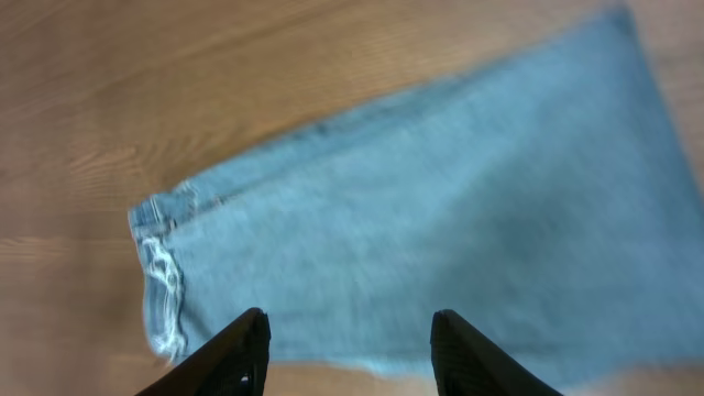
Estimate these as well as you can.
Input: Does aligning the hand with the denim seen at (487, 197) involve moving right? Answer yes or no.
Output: yes
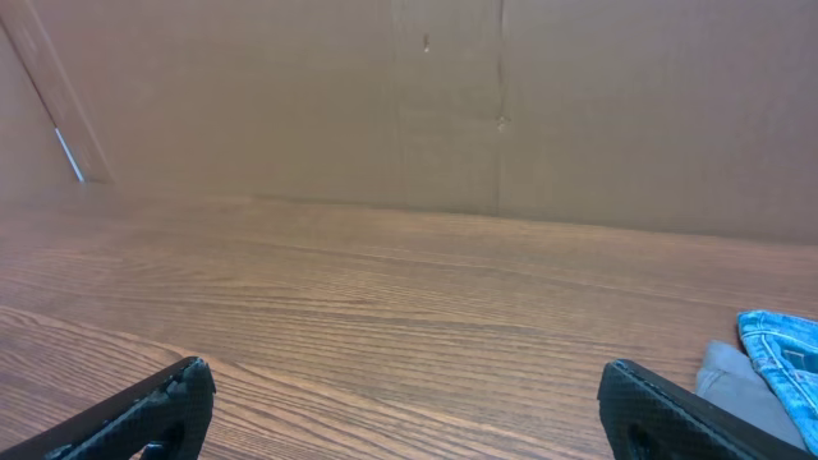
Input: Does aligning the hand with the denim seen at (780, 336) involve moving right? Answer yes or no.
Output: yes
